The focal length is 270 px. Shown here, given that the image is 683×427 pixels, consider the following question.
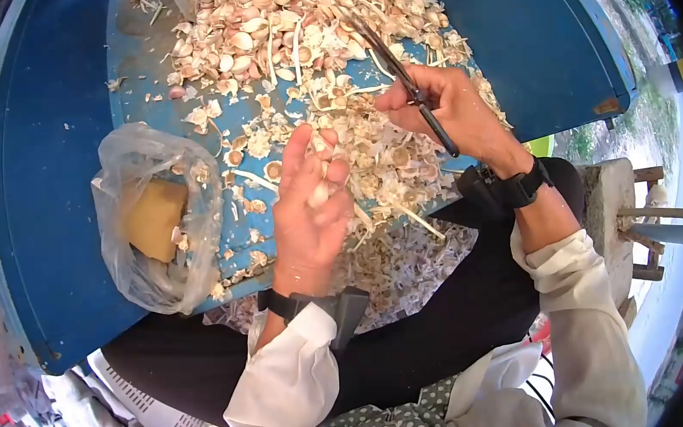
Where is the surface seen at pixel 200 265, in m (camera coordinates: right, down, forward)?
(-0.166, 0.064, 0.278)

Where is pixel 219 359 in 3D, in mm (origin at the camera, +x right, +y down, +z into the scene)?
(-141, 176, 255)

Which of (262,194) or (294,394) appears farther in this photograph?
(262,194)

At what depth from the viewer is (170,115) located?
0.999ft

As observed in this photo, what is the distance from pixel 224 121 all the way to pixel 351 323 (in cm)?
30.3

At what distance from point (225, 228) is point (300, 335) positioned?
0.568ft

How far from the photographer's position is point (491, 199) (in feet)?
0.85

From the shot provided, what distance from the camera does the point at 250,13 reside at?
0.845 feet

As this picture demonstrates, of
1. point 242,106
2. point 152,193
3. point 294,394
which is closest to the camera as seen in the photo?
point 294,394

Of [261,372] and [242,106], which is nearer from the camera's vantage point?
[261,372]

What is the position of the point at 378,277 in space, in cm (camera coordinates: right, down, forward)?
(8.0, 13.7, 55.1)

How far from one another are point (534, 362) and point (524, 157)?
311 millimetres

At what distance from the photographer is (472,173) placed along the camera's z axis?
0.27m

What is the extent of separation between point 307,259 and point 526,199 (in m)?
0.22

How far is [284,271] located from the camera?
251 millimetres

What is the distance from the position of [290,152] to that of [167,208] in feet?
0.58

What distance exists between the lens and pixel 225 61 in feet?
0.94

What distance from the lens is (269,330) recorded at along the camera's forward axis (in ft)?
0.81

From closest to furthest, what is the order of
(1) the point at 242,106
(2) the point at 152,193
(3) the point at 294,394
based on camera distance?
(3) the point at 294,394 → (2) the point at 152,193 → (1) the point at 242,106

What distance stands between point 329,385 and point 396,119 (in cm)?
28.3

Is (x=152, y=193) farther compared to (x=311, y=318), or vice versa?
(x=152, y=193)

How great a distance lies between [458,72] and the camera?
0.642ft

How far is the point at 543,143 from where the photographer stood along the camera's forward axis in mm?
618
